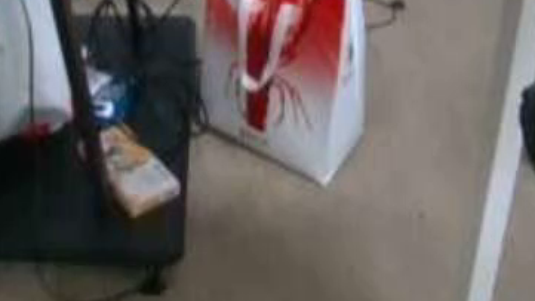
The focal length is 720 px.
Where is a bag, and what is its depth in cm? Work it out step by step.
Position in the image: (286, 36)
Endpoints: (202, 53), (365, 57)
Apparent span = √((365 − 202)² + (57 − 53)²) = 163 px
Physical span ≈ 33.0 cm
Distance from the camera = focal length × physical span / apparent span = 720 × 33.0 / 163 = 145.8 cm
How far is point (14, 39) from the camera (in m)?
1.266
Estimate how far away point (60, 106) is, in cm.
135.6
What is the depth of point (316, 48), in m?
1.351
